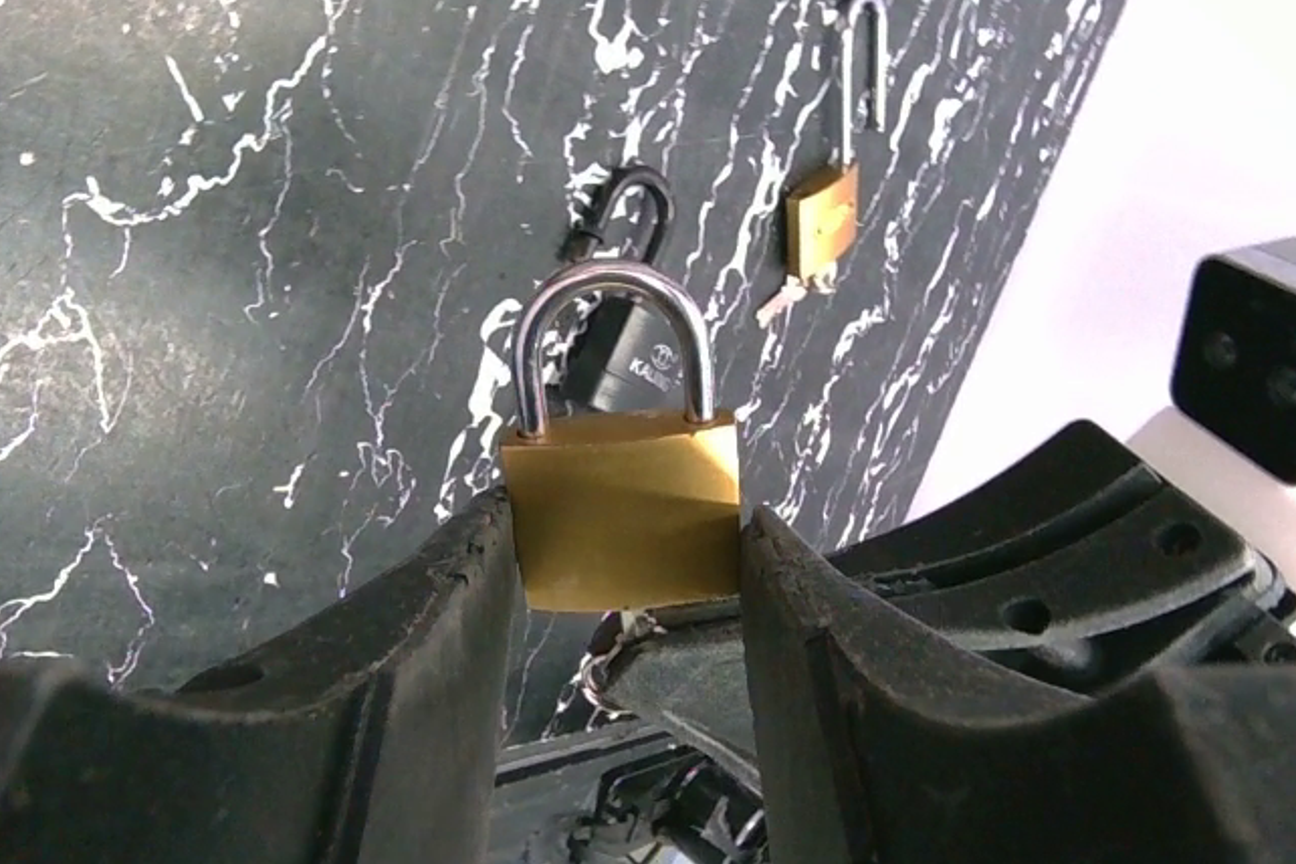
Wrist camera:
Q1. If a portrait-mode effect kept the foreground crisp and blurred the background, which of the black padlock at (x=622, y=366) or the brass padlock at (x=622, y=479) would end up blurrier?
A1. the black padlock

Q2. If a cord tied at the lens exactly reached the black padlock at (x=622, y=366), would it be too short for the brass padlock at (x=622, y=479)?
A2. no

